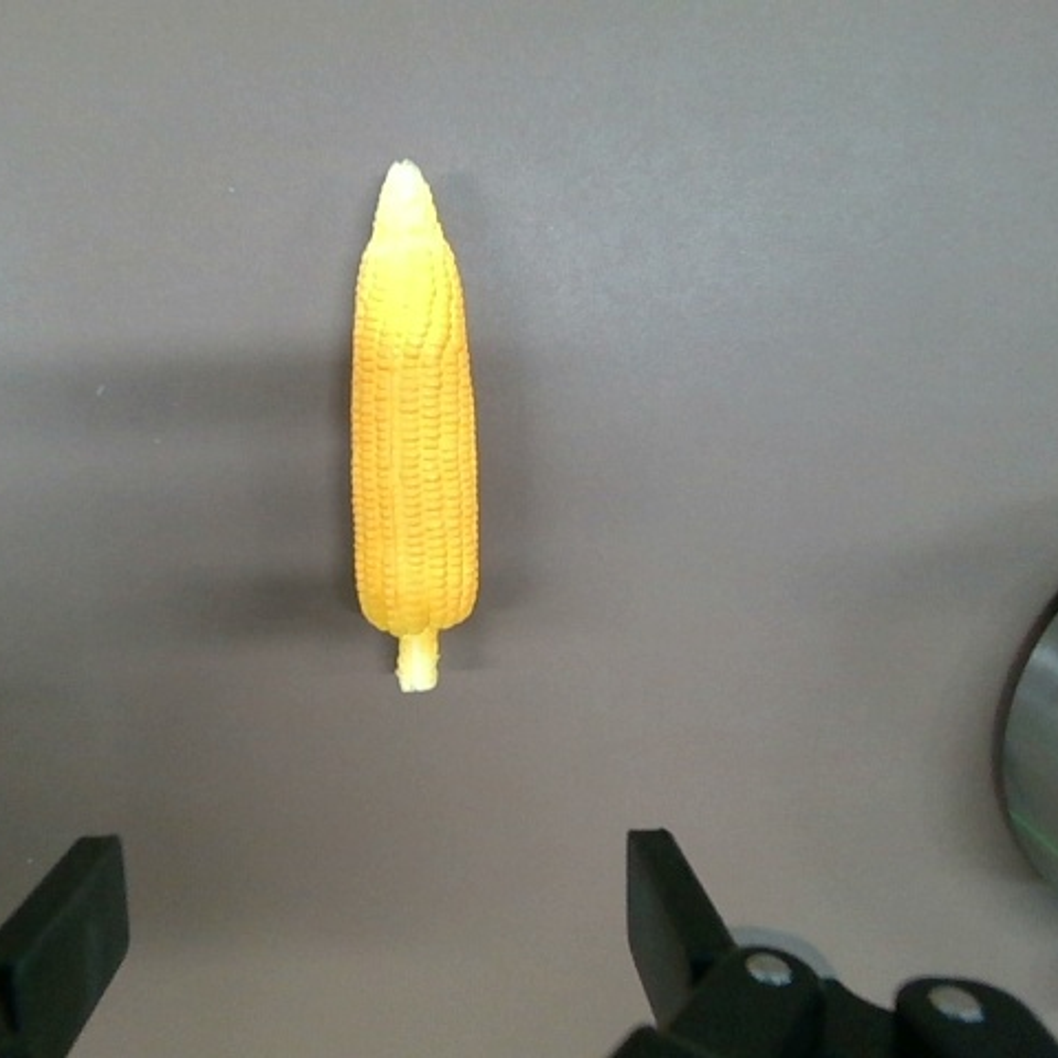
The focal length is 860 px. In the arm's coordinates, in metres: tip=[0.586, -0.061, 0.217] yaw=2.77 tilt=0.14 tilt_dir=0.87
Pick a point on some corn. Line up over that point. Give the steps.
Corn: at (413, 391)
Spot straight below the gripper: (423, 573)
Error right in the picture ≈ -0.003 m
Error up in the picture ≈ 0.071 m
Picture right, in the arm's axes = (cos(yaw), sin(yaw)) = (cos(2.77), sin(2.77)) = (-0.932, 0.363)
Picture up, in the arm's axes = (-sin(yaw), cos(yaw)) = (-0.363, -0.932)
Move = error right × picture right + error up × picture up = -0.003 × (-0.932, 0.363) + 0.071 × (-0.363, -0.932) = (-0.023, -0.067) m
Goal = tip + move = (0.586, -0.061) + (-0.023, -0.067) = (0.563, -0.128) m
Length of the move = √((-0.023)² + (-0.067)²) = 0.071 m
Lined up before the move (within 0.02 m)? 0.071 ≥ 0.02, so no
